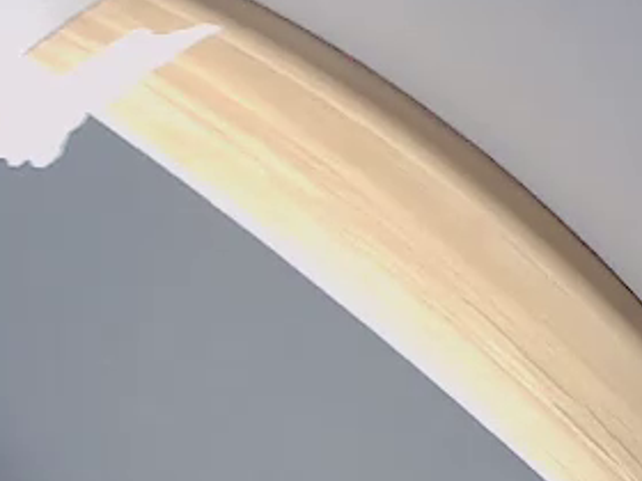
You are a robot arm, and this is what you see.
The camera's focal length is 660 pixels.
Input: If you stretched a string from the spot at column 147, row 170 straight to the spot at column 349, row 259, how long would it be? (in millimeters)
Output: 86 millimeters
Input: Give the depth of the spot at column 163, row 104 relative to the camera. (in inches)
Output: It's 10.4 inches away.
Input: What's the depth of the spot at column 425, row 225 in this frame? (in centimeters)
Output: It's roughly 25.1 centimeters from the lens.
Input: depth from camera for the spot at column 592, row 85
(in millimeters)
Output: Close to 196 millimeters.
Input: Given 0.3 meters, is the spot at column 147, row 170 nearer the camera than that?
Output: yes
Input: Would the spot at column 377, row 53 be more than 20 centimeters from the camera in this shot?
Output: yes
